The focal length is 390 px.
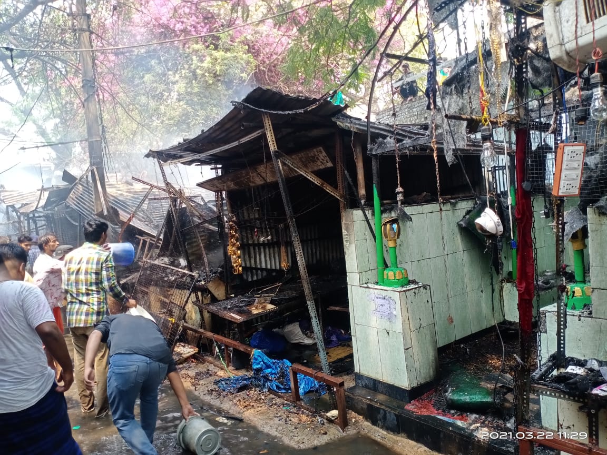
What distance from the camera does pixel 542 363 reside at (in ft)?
13.2

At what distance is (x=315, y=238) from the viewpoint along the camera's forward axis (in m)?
9.13

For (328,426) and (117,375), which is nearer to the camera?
(117,375)

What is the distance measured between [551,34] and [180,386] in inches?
202

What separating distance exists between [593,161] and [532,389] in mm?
2325

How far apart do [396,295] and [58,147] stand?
3322cm

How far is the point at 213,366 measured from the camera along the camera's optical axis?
7695mm

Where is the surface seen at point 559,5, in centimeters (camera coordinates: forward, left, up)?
(365, -241, 209)

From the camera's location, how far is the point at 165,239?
33.8ft

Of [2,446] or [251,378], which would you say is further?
[251,378]

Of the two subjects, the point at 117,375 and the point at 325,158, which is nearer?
the point at 117,375

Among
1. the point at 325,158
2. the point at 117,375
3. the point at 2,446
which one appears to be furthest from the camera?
the point at 325,158

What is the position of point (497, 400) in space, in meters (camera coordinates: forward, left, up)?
(4.64, -2.32, -2.07)

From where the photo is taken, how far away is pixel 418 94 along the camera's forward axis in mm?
13570

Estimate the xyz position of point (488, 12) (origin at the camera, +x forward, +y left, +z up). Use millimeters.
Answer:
(4285, -2039, 2377)

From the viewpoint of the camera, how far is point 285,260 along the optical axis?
29.2ft

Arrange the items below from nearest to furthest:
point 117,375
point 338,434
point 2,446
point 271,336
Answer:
point 2,446 → point 117,375 → point 338,434 → point 271,336

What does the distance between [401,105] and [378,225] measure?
25.0 ft

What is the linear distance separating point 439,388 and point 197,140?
210 inches

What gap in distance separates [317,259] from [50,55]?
14.5 meters

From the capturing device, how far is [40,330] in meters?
3.15

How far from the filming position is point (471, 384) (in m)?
5.29

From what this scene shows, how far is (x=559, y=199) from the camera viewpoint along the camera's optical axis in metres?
3.33
